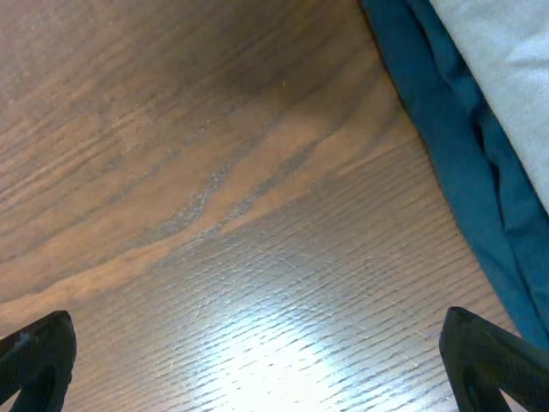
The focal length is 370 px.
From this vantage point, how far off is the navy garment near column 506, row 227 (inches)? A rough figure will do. 8
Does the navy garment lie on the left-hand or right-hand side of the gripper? right
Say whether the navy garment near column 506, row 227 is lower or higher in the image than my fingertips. higher
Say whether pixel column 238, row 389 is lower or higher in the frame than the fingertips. lower
